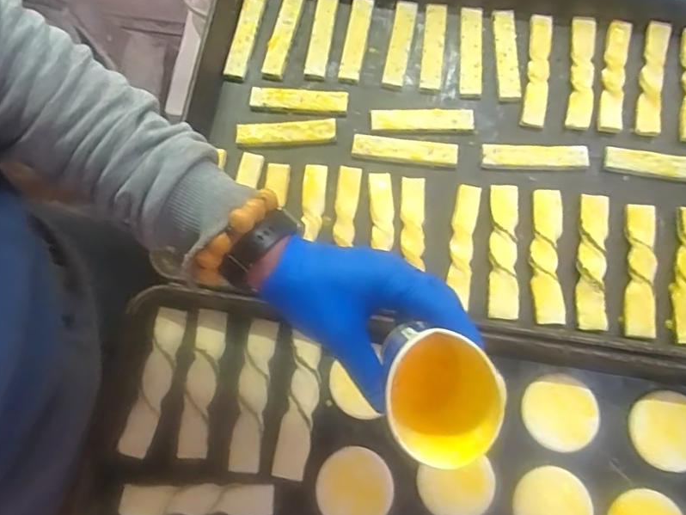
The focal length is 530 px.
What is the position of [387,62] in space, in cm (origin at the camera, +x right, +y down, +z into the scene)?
(5.1, -22.5, 60.3)

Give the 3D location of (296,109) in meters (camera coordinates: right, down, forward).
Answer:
(-0.053, -0.169, 0.601)

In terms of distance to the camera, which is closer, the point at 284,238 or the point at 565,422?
the point at 284,238

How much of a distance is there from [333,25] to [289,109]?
12.1 centimetres

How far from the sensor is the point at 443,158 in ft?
1.896

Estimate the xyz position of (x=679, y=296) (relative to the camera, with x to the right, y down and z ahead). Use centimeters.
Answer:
(34.3, 3.9, 53.0)

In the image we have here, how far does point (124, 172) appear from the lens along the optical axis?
0.335 m

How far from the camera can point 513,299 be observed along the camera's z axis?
0.544 metres

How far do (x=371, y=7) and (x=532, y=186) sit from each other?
0.285 metres

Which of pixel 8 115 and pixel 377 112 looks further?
pixel 377 112

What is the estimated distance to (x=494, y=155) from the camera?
57.6cm

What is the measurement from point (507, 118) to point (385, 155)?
0.146 meters

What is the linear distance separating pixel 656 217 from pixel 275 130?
0.426 metres

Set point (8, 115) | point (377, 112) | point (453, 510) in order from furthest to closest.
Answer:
point (377, 112) → point (453, 510) → point (8, 115)

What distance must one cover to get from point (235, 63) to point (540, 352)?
0.458 m

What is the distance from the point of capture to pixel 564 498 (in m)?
0.494

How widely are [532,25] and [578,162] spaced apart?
0.605 feet

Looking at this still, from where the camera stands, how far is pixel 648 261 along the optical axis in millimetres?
535

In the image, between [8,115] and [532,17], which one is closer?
[8,115]

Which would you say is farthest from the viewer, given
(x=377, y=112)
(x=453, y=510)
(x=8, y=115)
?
(x=377, y=112)

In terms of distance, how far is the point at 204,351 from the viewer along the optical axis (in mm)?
549

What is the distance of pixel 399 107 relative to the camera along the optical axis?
23.42 inches

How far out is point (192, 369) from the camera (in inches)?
21.48
